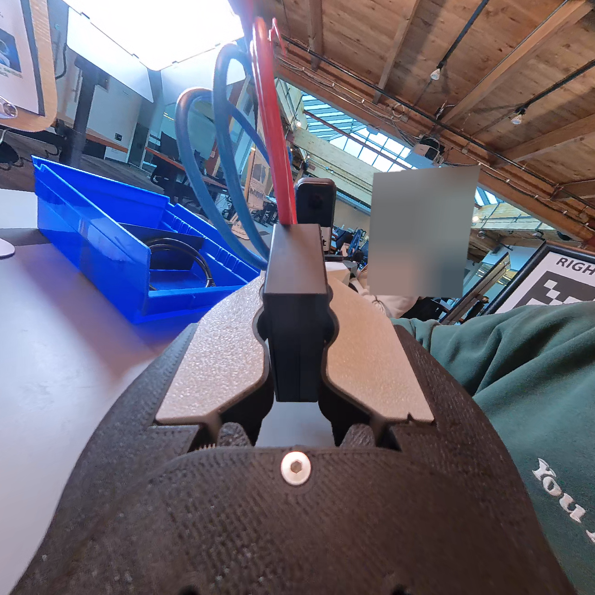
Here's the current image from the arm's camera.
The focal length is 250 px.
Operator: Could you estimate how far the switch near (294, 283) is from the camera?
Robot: approx. 9.3 cm
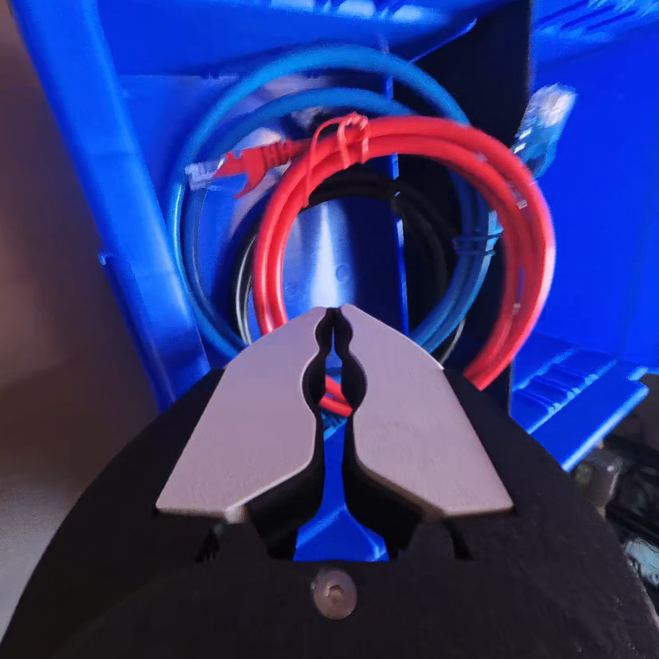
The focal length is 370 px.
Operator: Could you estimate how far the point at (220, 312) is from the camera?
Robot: approx. 16.8 cm
